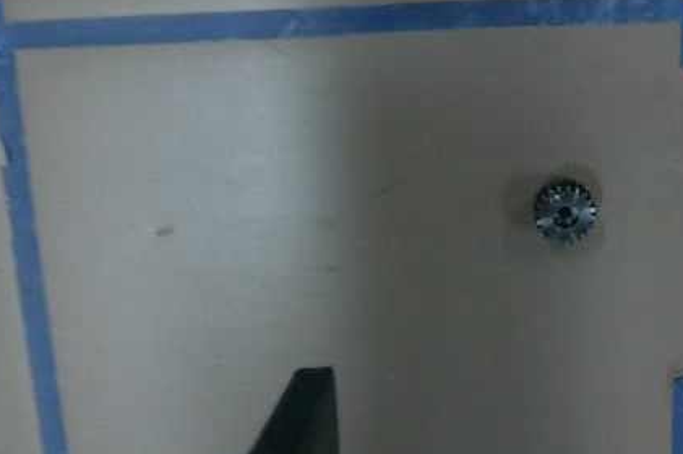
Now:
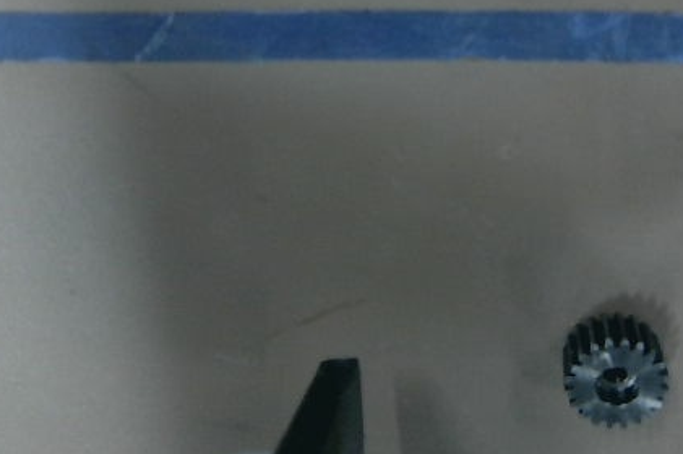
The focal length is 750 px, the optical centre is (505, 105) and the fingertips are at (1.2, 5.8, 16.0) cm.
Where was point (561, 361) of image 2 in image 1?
[532, 211]
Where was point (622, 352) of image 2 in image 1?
[567, 194]
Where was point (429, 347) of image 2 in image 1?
[452, 207]
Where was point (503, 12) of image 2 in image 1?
[489, 0]
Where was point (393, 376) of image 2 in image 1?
[431, 228]
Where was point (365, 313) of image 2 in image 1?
[414, 187]
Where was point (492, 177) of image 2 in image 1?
[486, 97]
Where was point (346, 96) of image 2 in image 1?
[401, 53]
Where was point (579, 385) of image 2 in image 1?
[542, 218]
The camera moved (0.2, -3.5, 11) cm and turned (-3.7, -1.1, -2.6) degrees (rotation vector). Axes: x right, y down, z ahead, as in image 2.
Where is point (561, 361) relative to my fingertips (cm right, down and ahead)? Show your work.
Same point in image 1: (532, 211)
Lens distortion: small
Corrected for the turn = (532, 211) rotated by (3.7, 1.1, 2.6) degrees = (542, 163)
Parallax in y = 163 − 361 = -198 px
Pixels from centre = 163 − 105 = 58 px
Depth = (focal length × move down − pixels from centre × move ahead) ÷ parallax = (750 × (-3.5) − 58 × 11) ÷ (-198) = (-2625 − 638) ÷ (-198) = -3263 ÷ (-198) = 16.5 cm
Right of the camera = (x − centre x) × depth ÷ focal length = (561 − 505) × 16.5 ÷ 750 = 1.2 cm
Down from the camera = (y − centre y) × depth ÷ focal length = (361 − 105) × 16.5 ÷ 750 = 5.6 cm
Offset = (right, down, depth) − fingertips = (1.2, 5.6, 16.5) − (1.2, 5.8, 16.0) = (0.0, -0.2, 0.5) cm
Is that point where the fingertips would close? yes
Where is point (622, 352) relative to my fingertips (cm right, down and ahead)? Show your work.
Same point in image 1: (567, 194)
Lens distortion: small
Corrected for the turn = (567, 194) rotated by (3.7, 1.1, 2.6) degrees = (578, 148)
Parallax in y = 148 − 352 = -204 px
Pixels from centre = 148 − 105 = 43 px
Depth = (focal length × move down − pixels from centre × move ahead) ÷ parallax = (750 × (-3.5) − 43 × 11) ÷ (-204) = (-2625 − 473) ÷ (-204) = -3098 ÷ (-204) = 15.2 cm
Right of the camera = (x − centre x) × depth ÷ focal length = (622 − 505) × 15.2 ÷ 750 = 2.4 cm
Down from the camera = (y − centre y) × depth ÷ focal length = (352 − 105) × 15.2 ÷ 750 = 5.0 cm
Offset = (right, down, depth) − fingertips = (2.4, 5.0, 15.2) − (1.2, 5.8, 16.0) = (1.2, -0.8, -0.8) cm
Is that point where the fingertips would close? yes
